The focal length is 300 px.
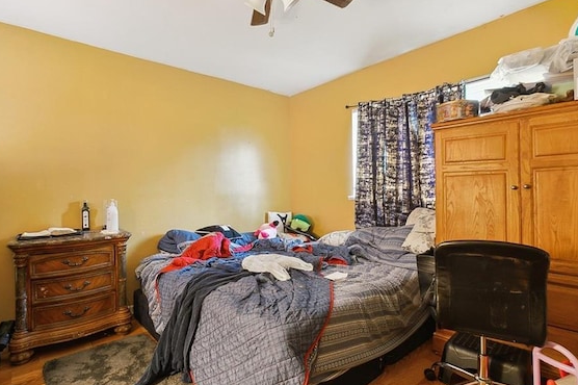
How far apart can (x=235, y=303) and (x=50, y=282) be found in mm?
1608

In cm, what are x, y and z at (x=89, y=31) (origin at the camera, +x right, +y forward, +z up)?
(-174, 255, 140)

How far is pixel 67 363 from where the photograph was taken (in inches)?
80.6

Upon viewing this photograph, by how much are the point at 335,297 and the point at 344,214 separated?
215 cm

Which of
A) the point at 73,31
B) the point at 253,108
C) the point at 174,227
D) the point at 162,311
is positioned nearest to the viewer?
the point at 162,311

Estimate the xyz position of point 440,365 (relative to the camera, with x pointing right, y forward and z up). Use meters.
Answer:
(0.91, 1.82, -1.04)

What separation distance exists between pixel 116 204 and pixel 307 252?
6.30ft

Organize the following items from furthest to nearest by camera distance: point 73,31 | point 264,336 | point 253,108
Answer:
point 253,108 → point 73,31 → point 264,336

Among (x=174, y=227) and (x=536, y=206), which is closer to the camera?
(x=536, y=206)

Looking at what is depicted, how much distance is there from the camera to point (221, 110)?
3.71m

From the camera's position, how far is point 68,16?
91.2 inches

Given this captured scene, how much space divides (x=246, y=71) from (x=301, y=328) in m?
3.02

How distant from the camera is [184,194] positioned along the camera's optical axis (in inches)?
133

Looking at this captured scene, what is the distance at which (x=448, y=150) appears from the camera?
2183mm

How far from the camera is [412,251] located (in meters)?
2.58

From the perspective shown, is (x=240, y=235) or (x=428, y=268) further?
(x=240, y=235)

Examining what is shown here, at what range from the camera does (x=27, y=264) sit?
2089 mm

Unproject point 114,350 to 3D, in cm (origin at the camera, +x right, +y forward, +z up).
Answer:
(-134, 222, -121)

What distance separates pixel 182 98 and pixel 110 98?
74 centimetres

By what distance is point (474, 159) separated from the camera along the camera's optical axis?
2.05m

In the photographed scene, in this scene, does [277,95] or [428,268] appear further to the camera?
[277,95]

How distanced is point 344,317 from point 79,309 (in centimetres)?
208

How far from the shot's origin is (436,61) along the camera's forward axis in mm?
2957
